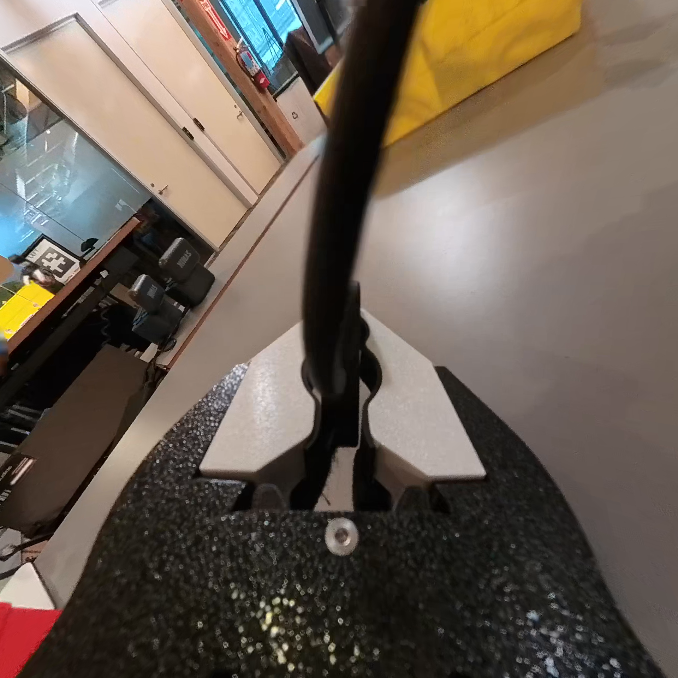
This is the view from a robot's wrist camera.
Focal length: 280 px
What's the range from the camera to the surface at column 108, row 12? Approximately 313.6 cm.
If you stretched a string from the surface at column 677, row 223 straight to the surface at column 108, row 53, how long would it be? Best guess: 512.2 cm.
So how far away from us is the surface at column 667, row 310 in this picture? Approximately 11.7 cm.
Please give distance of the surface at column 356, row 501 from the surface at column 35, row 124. About 449.2 cm.
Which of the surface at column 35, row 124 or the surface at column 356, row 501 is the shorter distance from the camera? The surface at column 356, row 501 is closer to the camera.
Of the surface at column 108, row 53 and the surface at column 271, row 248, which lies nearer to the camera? The surface at column 271, row 248 is nearer the lens.
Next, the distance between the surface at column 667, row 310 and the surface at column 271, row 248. Straight line: 43.7 cm.
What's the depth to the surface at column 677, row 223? Roughly 13.3 cm from the viewpoint.
